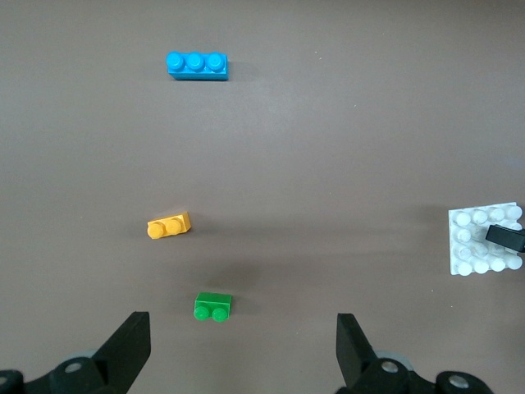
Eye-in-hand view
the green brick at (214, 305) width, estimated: 64 mm
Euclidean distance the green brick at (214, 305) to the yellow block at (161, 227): 168 mm
